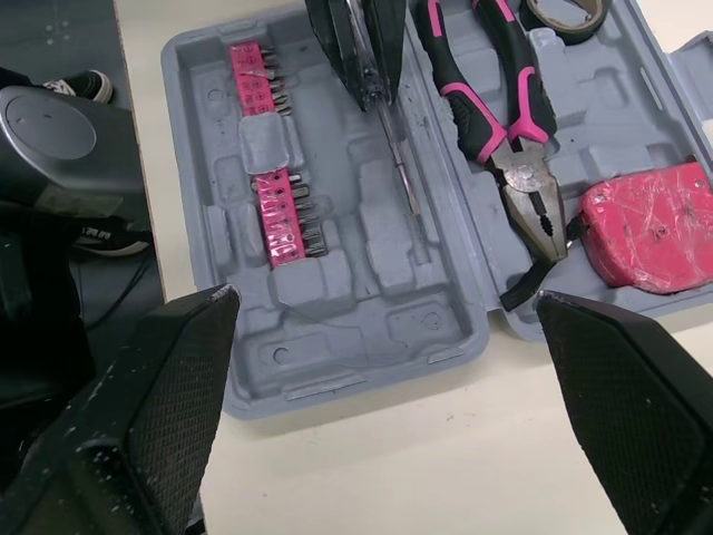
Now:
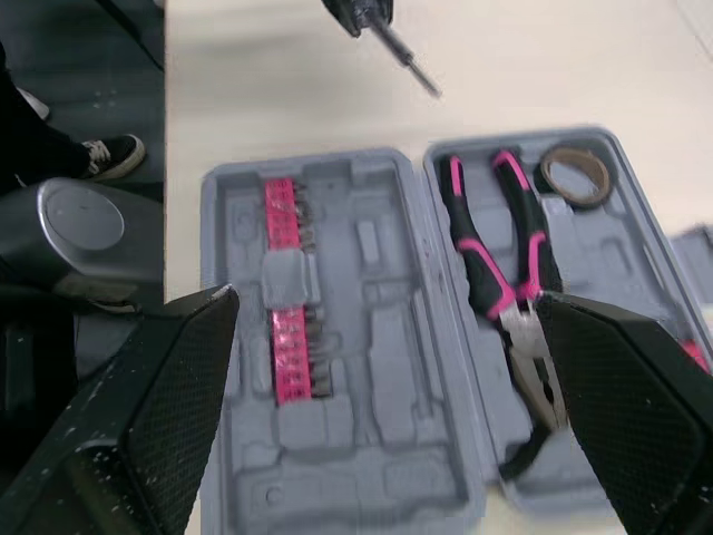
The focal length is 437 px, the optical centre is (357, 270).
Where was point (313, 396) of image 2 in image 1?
[307, 255]
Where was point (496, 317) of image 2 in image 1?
[487, 157]
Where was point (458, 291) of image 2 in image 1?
[446, 135]
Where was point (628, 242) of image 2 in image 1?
[624, 69]
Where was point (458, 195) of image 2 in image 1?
[438, 36]
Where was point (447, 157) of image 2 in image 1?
[424, 1]
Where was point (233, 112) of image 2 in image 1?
out of view
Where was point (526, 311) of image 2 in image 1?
[519, 148]
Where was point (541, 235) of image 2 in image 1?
[530, 68]
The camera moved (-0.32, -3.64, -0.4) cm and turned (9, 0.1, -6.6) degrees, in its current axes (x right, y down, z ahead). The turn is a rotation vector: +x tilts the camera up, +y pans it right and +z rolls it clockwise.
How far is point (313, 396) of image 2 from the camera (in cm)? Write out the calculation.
Match in image 1: (307, 255)
Lens distortion: small
Corrected for the turn = (307, 255) rotated by (-9, -0.1, 6.6) degrees = (304, 318)
Shift in y = 318 - 396 = -78 px
Pixels from centre = 318 - 270 = 48 px
Depth = (focal length * move down - pixels from centre * move ahead) / shift = (437 * (-3.64) - 48 * (-0.4)) / (-78) = (-1590.68 - (-19.2)) / (-78) = -1571.48 / (-78) = 20.1 cm
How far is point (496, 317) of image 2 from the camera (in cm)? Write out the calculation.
Match in image 1: (487, 157)
Lens distortion: small
Corrected for the turn = (487, 157) rotated by (-9, -0.1, 6.6) degrees = (491, 243)
Shift in y = 243 - 317 = -74 px
Pixels from centre = 243 - 270 = -27 px
Depth = (focal length * move down - pixels from centre * move ahead) / shift = (437 * (-3.64) - (-27) * (-0.4)) / (-74) = (-1590.68 - 10.8) / (-74) = -1601.48 / (-74) = 21.6 cm
